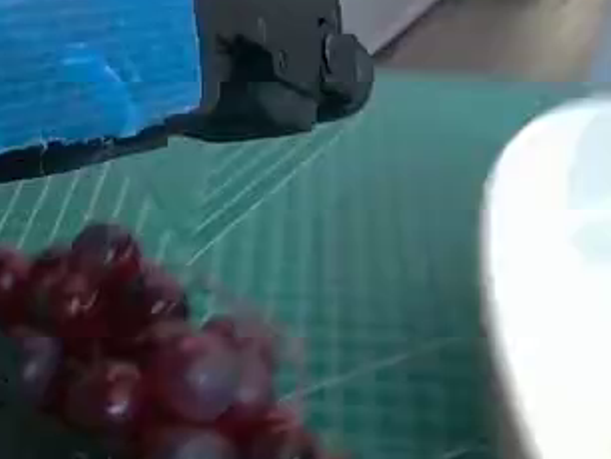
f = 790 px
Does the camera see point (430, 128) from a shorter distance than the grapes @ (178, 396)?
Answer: nope
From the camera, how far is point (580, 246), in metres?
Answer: 0.261 metres
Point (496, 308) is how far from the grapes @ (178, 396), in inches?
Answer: 2.7 inches
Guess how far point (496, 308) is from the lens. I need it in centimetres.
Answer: 16.8 centimetres
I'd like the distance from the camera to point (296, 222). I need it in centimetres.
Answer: 28.4 centimetres
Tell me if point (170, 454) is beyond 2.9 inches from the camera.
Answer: yep
